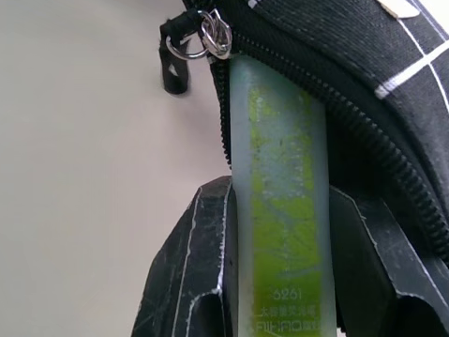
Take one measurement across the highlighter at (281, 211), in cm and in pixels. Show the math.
Actual span ≈ 2.1 cm
Edge pixels: (237, 213), (328, 209)
Span in the image = √((328 − 237)² + (213 − 209)²) = 91 px
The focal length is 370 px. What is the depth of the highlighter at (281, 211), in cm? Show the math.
Depth = focal length × actual span / span in the image = 370 × 2.1 / 91 = 8.5 cm
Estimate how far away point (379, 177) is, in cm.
8.0
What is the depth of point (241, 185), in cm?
8.8
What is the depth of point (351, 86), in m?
0.078
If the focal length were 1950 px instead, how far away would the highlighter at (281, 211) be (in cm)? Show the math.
Depth = focal length × actual span / span in the image = 1950 × 2.1 / 91 = 45.0 cm
